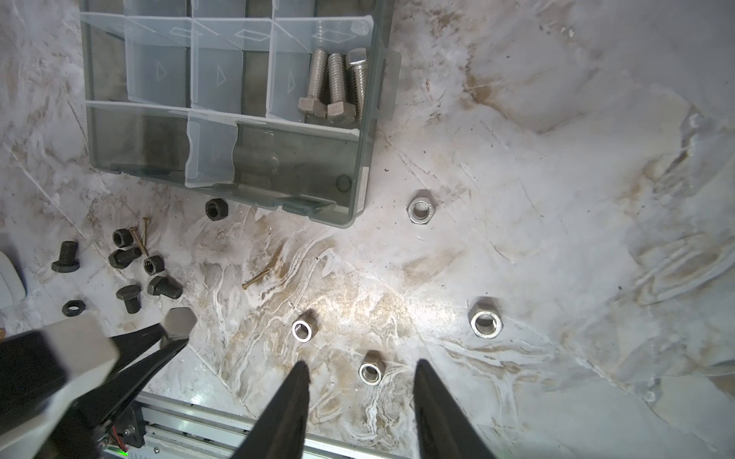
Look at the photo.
Moving the black nut @ (x=215, y=207) away from the photo's centre by pulling: which side is the puller on, left or right?
Answer:
Left.
If this photo were mirrored by mistake, on which side of the silver nut @ (x=371, y=371) would the black nut @ (x=215, y=207) appear, right or left?
Answer:
Right.
If a waterline drawn on the image rose steadily from its bottom edge, which of the silver nut @ (x=371, y=371) or the black nut @ (x=215, y=207) would it reach first?
Answer:
The silver nut.
Suppose the image is a map with north at the bottom. Is the black nut @ (x=215, y=207) north of the silver bolt @ (x=312, y=106)?
Answer:
Yes.
